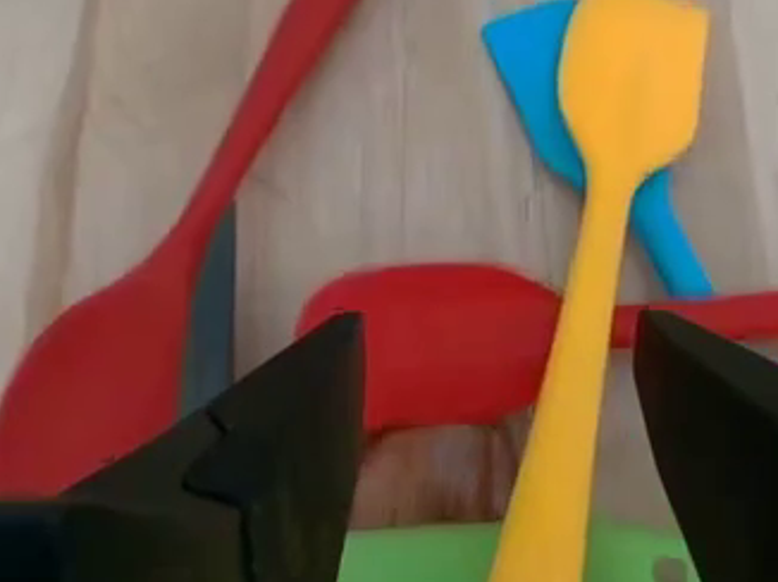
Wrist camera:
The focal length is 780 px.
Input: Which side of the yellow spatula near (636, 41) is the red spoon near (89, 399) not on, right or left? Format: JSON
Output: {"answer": "right"}
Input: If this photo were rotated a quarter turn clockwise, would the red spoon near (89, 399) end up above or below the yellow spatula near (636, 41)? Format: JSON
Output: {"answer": "above"}
